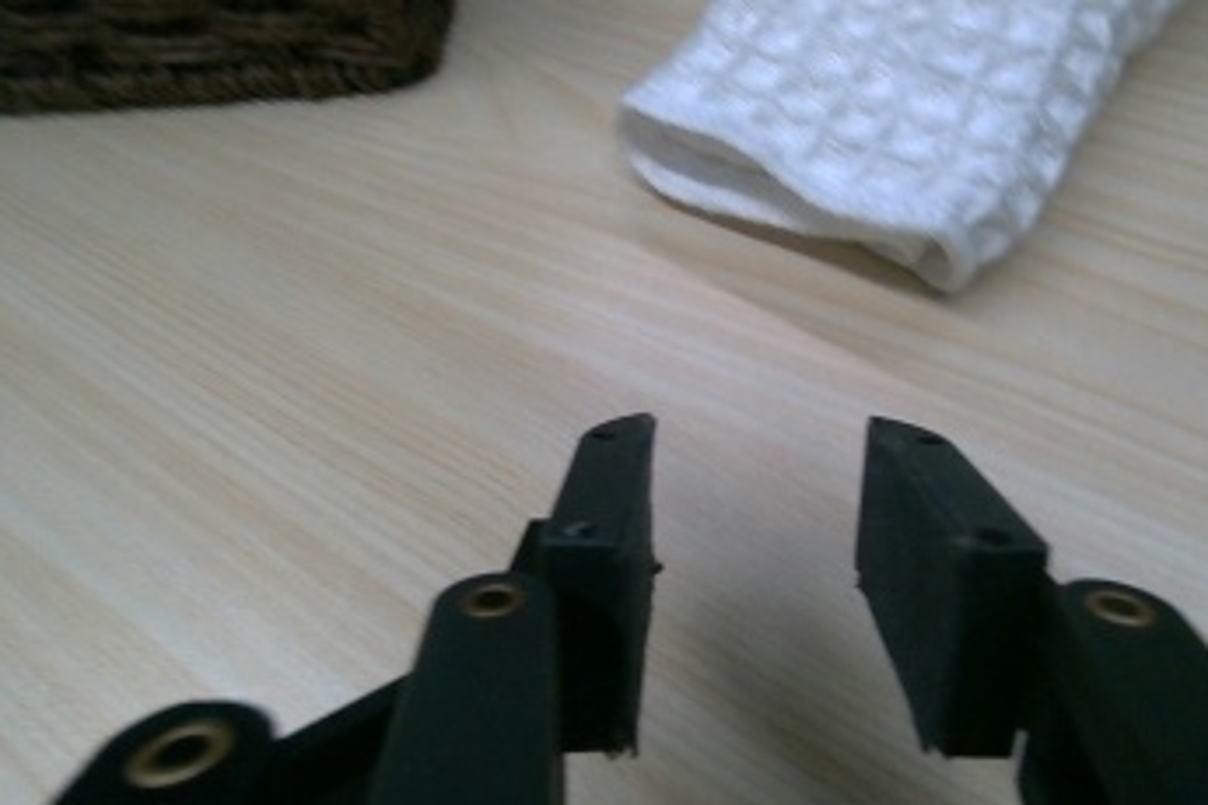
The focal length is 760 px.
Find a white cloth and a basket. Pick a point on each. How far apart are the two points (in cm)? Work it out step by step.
White cloth: at (866, 120), depth ~ 14.1 cm
Basket: at (36, 54), depth ~ 19.3 cm
Offset across the image ~ 20.3 cm
Depth offset = 19.3 - 14.1 = 5.2 cm
Distance = sqrt(offset across the image**2 + depth offset**2) = sqrt(20.3**2 + 5.2**2) = 21.0 cm
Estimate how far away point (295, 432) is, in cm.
14.5
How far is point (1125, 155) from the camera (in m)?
0.169
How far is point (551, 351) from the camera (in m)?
0.151
